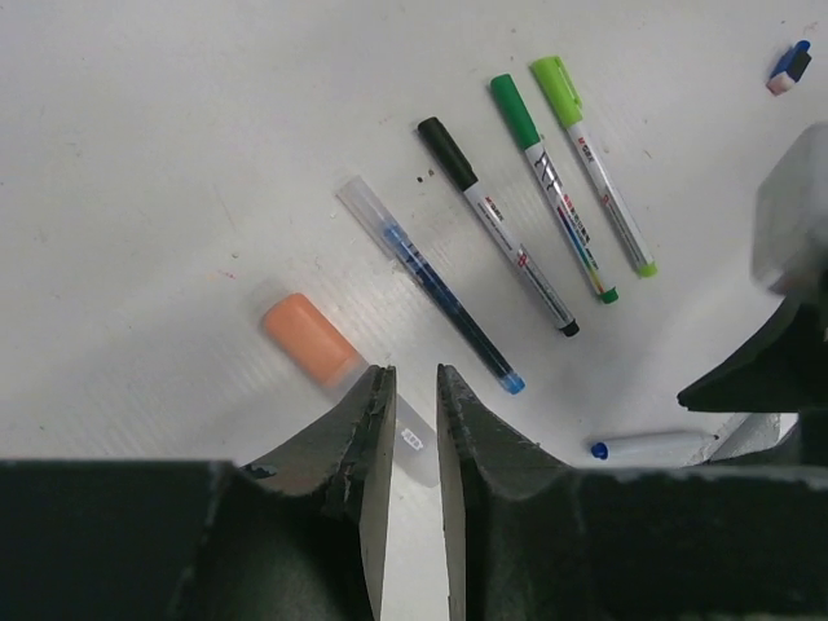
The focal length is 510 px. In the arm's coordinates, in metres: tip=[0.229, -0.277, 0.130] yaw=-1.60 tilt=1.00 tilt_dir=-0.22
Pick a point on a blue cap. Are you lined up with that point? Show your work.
Blue cap: at (599, 449)
Where the gripper would land, going straight down: (353, 371)
Offset right in the picture ≈ 0.141 m
Offset up in the picture ≈ -0.044 m
Picture right, in the arm's axes = (cos(yaw), sin(yaw)) = (cos(-1.60), sin(-1.60)) = (-0.029, -1.000)
Picture up, in the arm's axes = (-sin(yaw), cos(yaw)) = (1.000, -0.029)
Move = offset right × picture right + offset up × picture up = 0.141 × (-0.029, -1.000) + (-0.044) × (1.000, -0.029) = (-0.048, -0.140) m
Target = tip + move = (0.229, -0.277) + (-0.048, -0.140) = (0.181, -0.417) m
Length of the move = √((-0.048)² + (-0.140)²) = 0.148 m
Lined up (within 0.02 m)? 0.148 ≥ 0.02, so no
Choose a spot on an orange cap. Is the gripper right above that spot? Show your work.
Orange cap: at (294, 322)
Where the gripper would land, going straight down: (353, 371)
Offset right in the picture ≈ -0.031 m
Offset up in the picture ≈ 0.022 m
Picture right, in the arm's axes = (cos(yaw), sin(yaw)) = (cos(-1.60), sin(-1.60)) = (-0.029, -1.000)
Picture up, in the arm's axes = (-sin(yaw), cos(yaw)) = (1.000, -0.029)
Move = offset right × picture right + offset up × picture up = -0.031 × (-0.029, -1.000) + 0.022 × (1.000, -0.029) = (0.023, 0.030) m
Target = tip + move = (0.229, -0.277) + (0.023, 0.030) = (0.252, -0.247) m
Length of the move = √(0.023² + 0.030²) = 0.038 m
Lined up (within 0.02 m)? 0.038 ≥ 0.02, so no
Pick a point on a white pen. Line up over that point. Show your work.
White pen: at (550, 71)
Where the gripper would land, going straight down: (353, 371)
Offset right in the picture ≈ 0.105 m
Offset up in the picture ≈ 0.167 m
Picture right, in the arm's axes = (cos(yaw), sin(yaw)) = (cos(-1.60), sin(-1.60)) = (-0.029, -1.000)
Picture up, in the arm's axes = (-sin(yaw), cos(yaw)) = (1.000, -0.029)
Move = offset right × picture right + offset up × picture up = 0.105 × (-0.029, -1.000) + 0.167 × (1.000, -0.029) = (0.164, -0.110) m
Target = tip + move = (0.229, -0.277) + (0.164, -0.110) = (0.393, -0.387) m
Length of the move = √(0.164² + (-0.110)²) = 0.197 m
Lined up to begin with (within 0.02 m)? 0.197 ≥ 0.02, so no
